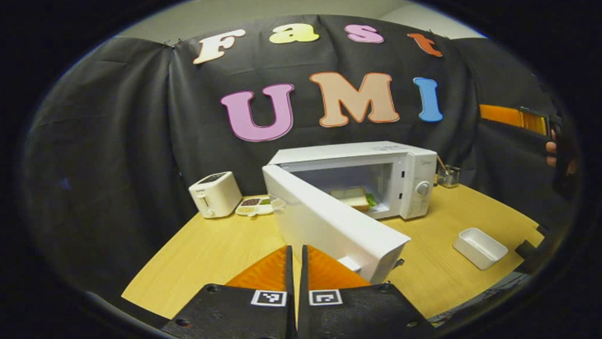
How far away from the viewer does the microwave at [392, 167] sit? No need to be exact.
About 0.43 m.
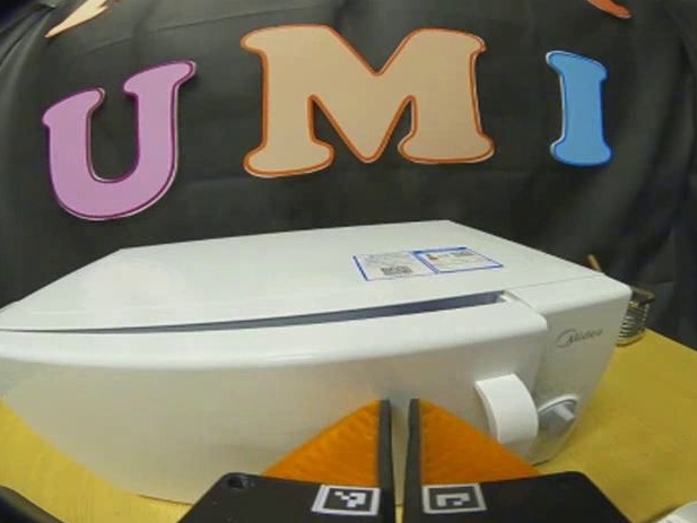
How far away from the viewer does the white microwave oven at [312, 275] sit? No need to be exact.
About 0.23 m.
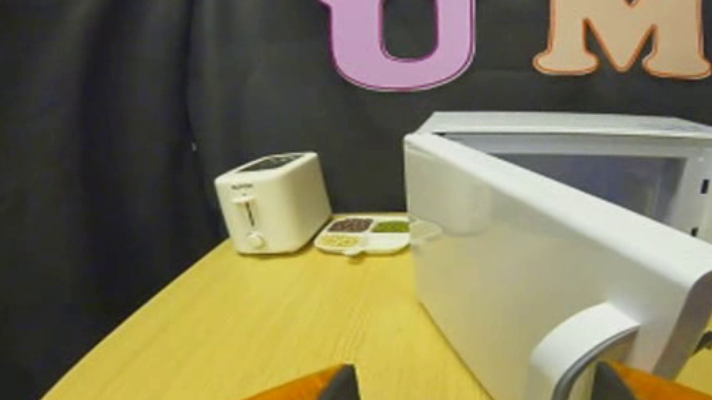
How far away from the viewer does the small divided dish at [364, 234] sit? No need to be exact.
About 0.71 m.
